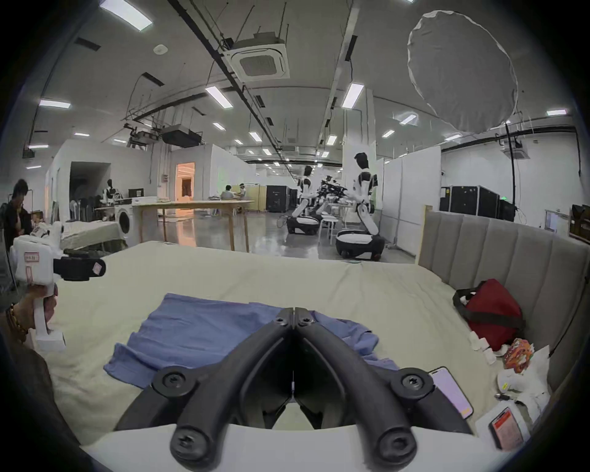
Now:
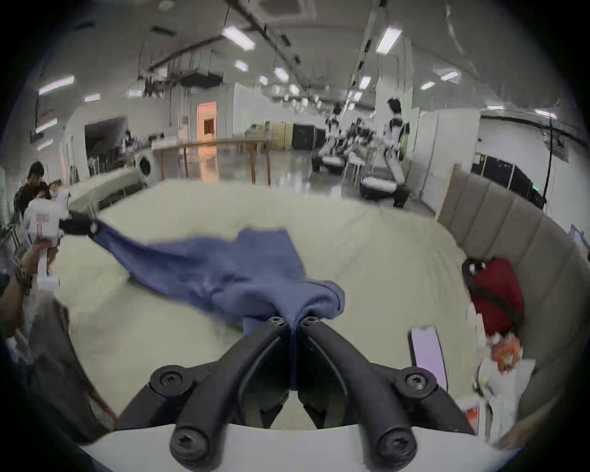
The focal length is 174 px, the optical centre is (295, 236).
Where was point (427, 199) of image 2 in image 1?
[402, 244]
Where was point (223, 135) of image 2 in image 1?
[200, 197]
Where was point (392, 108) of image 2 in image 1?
[360, 162]
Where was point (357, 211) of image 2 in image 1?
[341, 270]
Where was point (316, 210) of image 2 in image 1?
[302, 274]
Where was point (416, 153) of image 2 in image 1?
[385, 202]
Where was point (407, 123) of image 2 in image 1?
[374, 176]
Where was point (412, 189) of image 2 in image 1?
[386, 237]
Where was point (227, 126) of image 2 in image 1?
[204, 188]
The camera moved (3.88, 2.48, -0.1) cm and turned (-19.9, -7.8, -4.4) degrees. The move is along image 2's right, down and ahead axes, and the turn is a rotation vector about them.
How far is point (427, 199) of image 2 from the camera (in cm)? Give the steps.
Same point in image 1: (402, 244)
Lens distortion: too large to triangulate
Depth by eye ≈ 238.3 cm
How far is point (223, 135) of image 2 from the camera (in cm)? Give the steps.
Same point in image 1: (200, 197)
Lens distortion: too large to triangulate
Depth by eye ≈ 594.2 cm
